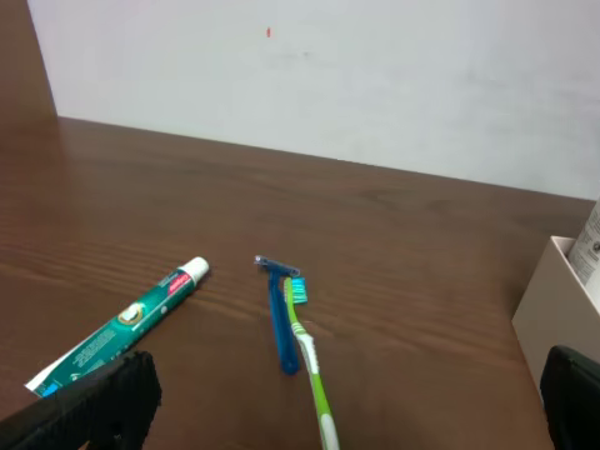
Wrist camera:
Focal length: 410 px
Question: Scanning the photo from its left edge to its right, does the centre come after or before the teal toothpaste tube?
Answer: after

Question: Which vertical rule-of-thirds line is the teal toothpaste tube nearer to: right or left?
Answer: left

